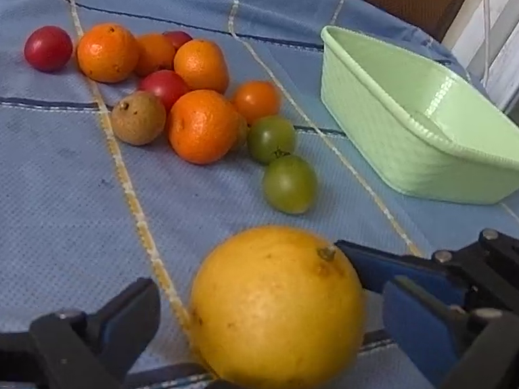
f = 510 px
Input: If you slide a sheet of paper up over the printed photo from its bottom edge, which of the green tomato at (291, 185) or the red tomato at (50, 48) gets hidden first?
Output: the green tomato
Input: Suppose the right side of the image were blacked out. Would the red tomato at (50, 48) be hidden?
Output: no
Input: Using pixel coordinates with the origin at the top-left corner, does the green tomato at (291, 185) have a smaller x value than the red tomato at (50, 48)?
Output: no
